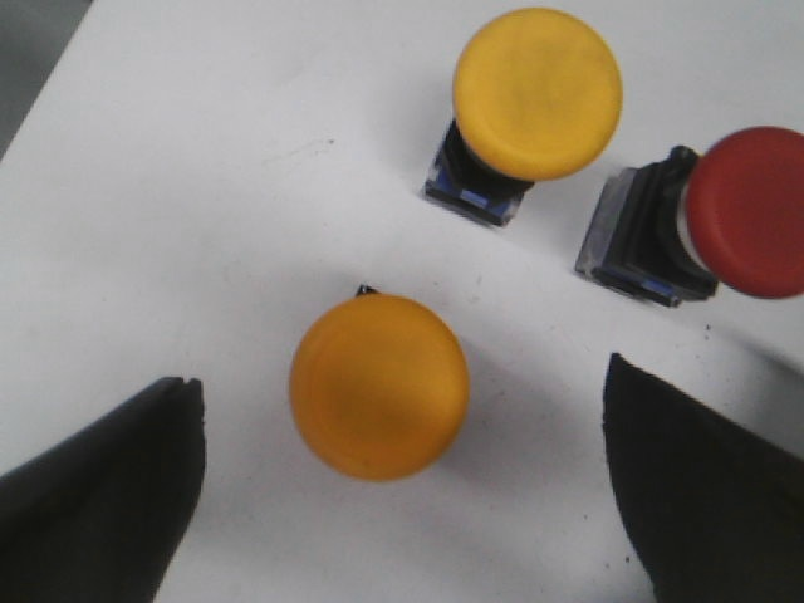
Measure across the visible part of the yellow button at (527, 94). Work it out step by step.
Real size ≈ 3.7 cm
Opposite edges: (454, 94), (621, 94)
Size in pixels = 621 - 454 = 167 px
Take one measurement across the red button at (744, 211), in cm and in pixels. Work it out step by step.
Real size ≈ 3.6 cm
Opposite edges: (744, 131), (744, 292)
Size in pixels = 292 - 131 = 161 px
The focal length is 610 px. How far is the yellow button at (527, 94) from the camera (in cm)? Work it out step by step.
Distance = focal length * real size / size in pixels = 610 * 3.7 / 167 = 13.5 cm
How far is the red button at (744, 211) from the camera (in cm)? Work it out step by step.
Distance = focal length * real size / size in pixels = 610 * 3.6 / 161 = 13.6 cm
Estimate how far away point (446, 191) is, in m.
0.189
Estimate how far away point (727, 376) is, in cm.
21.2
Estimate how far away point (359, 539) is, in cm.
20.0
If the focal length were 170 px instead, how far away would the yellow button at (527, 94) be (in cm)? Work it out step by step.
Distance = focal length * real size / size in pixels = 170 * 3.7 / 167 = 3.8 cm
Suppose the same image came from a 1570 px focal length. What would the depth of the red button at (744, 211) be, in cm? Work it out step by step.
Distance = focal length * real size / size in pixels = 1570 * 3.6 / 161 = 35.1 cm
